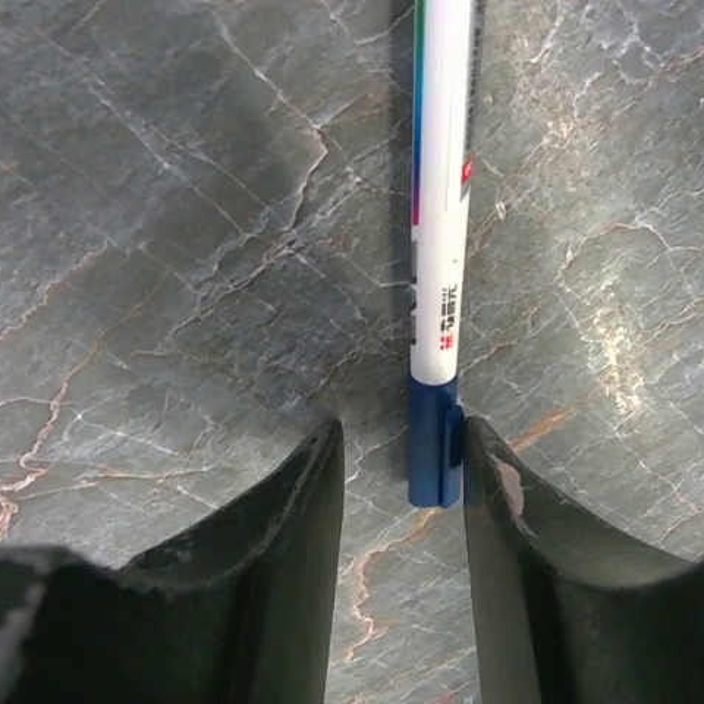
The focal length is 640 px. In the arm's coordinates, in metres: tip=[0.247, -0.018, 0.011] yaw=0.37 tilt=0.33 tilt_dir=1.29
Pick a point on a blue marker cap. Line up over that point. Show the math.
Blue marker cap: pixel (437, 417)
Going straight down, the gripper lands at: (399, 428)
Gap right in the image ≈ 0.008 m
Gap up in the image ≈ 0.004 m
Image right, in the arm's axes = (cos(yaw), sin(yaw)) = (cos(0.37), sin(0.37)) = (0.932, 0.362)
Image up, in the arm's axes = (-sin(yaw), cos(yaw)) = (-0.362, 0.932)
Move = gap right × image right + gap up × image up = 0.008 × (0.932, 0.362) + 0.004 × (-0.362, 0.932) = (0.006, 0.007) m
Target = tip + move = (0.247, -0.018) + (0.006, 0.007) = (0.253, -0.011) m
Distance to move = √(0.006² + 0.007²) = 0.009 m
Already lined up (within 0.02 m)? 0.009 < 0.02, so yes
